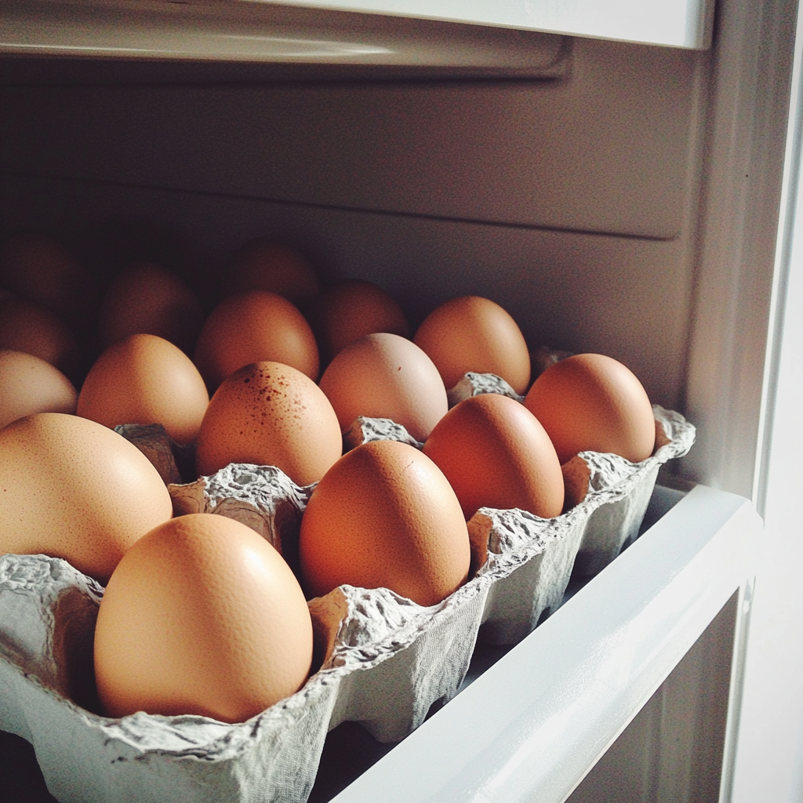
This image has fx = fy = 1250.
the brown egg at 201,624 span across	4.4 centimeters
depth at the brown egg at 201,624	25.1 centimeters
